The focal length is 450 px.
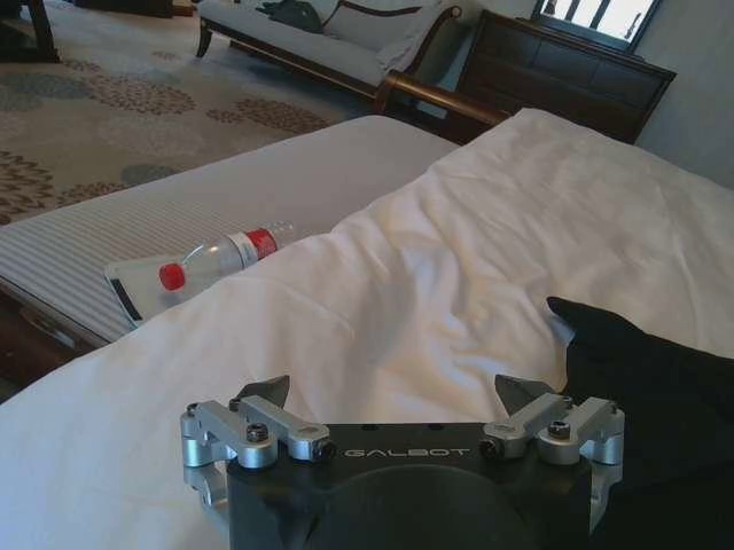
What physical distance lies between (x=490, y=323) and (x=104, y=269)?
1.517 ft

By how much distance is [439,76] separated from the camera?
2952mm

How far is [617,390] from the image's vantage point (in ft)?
1.118

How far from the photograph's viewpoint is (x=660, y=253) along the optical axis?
0.656m

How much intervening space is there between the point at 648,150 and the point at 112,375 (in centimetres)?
349.8

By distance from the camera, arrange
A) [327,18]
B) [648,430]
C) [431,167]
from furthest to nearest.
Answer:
[327,18] > [431,167] > [648,430]

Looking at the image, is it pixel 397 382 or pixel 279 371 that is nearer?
pixel 279 371

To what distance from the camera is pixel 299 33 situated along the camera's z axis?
290.5 cm

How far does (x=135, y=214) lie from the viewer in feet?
2.268

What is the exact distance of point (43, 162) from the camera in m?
1.533

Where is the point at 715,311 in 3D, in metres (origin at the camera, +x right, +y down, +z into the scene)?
(0.420, 0.037, 0.543)

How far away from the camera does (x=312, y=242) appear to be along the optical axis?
0.422m

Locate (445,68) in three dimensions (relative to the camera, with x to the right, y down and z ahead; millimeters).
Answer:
(504, -1370, 2915)

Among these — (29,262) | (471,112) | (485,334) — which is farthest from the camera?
(471,112)

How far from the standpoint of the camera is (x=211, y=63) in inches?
122.86

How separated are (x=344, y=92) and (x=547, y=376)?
3.403 metres

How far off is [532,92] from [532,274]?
257.9 cm

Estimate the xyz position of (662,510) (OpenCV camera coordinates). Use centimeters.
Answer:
(17.1, 13.4, 26.1)

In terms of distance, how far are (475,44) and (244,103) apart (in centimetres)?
141.6

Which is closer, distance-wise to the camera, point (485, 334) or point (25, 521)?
point (25, 521)

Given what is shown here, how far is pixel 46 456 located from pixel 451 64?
10.453 ft

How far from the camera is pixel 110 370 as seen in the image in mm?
245
